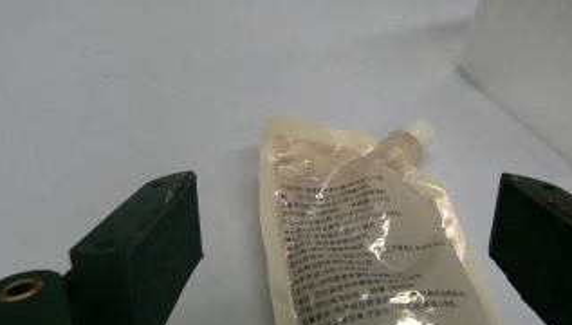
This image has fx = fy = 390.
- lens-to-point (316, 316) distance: 14.6 cm.
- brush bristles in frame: False.
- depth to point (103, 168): 19.7 cm.
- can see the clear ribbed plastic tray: False.
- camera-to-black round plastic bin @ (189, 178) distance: Not visible.
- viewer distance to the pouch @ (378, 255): 16.6 cm.
